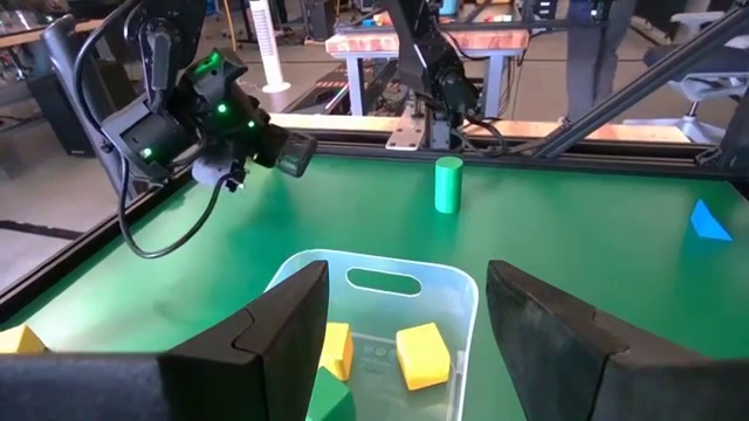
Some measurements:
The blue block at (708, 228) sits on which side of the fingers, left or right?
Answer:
right
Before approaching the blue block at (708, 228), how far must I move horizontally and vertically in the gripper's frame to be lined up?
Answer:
32.5 cm to the right, 8.9 cm down
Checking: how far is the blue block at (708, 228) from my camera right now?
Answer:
38.0 cm
